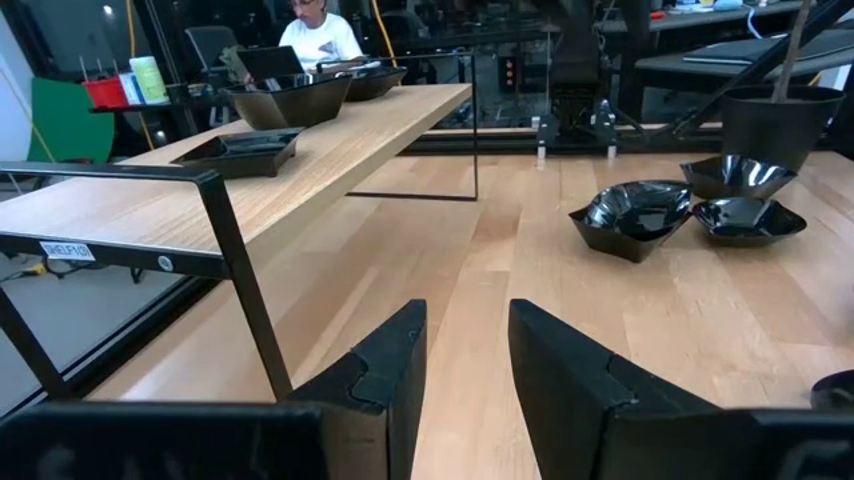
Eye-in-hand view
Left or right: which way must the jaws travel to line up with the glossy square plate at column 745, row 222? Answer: right
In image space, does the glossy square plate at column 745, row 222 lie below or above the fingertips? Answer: above
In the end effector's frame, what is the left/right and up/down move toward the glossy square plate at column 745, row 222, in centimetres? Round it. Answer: right 28, down 6
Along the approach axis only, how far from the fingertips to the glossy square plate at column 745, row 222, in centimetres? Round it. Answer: 29
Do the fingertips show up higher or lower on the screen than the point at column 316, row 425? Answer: higher
